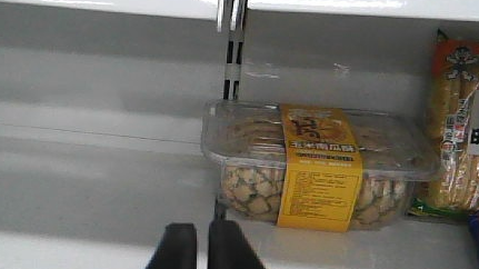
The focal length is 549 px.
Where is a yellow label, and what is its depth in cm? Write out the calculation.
Position in the image: (317, 166)
Edges: (286, 167), (363, 169)
Span in the image = √((363 - 286)² + (169 - 167)²) = 77 px
True span ≈ 7.2 cm
Distance from the camera = focal length · true span / span in the image = 549 · 7.2 / 77 = 51.3 cm
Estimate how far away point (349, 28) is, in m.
0.633
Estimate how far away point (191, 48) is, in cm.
66.5
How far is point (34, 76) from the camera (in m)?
0.702
